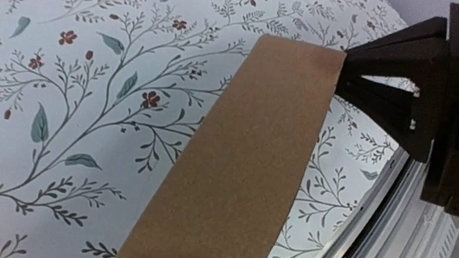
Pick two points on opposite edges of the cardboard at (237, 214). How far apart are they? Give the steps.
Physical size ≈ 4.9 cm
Edge pixels: (170, 172), (276, 238)
Size in pixels = sqrt((276 - 170)^2 + (238 - 172)^2) = 125 px
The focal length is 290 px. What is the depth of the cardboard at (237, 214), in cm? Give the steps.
Depth = focal length * physical size / size in pixels = 290 * 4.9 / 125 = 11.4 cm
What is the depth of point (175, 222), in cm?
10.7
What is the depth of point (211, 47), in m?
0.263
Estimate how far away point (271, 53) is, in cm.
15.1
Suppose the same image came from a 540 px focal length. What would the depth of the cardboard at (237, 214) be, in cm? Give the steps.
Depth = focal length * physical size / size in pixels = 540 * 4.9 / 125 = 21.2 cm
